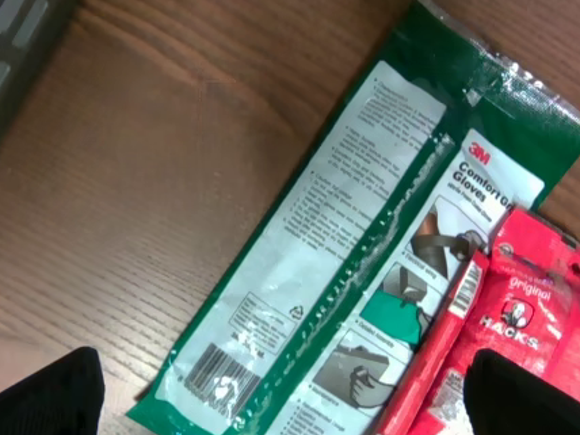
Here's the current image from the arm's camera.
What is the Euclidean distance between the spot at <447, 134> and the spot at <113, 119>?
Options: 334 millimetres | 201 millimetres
201 millimetres
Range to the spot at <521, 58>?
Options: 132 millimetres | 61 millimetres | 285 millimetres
285 millimetres
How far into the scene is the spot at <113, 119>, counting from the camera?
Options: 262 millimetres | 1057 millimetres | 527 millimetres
262 millimetres
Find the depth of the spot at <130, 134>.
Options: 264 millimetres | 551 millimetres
264 millimetres
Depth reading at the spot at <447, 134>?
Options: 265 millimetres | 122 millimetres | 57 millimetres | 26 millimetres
265 millimetres
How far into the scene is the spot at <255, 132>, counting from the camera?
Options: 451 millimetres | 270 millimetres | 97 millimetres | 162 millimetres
270 millimetres
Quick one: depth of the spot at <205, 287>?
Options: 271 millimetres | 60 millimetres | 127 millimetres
271 millimetres
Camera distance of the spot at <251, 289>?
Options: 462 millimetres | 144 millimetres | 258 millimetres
258 millimetres
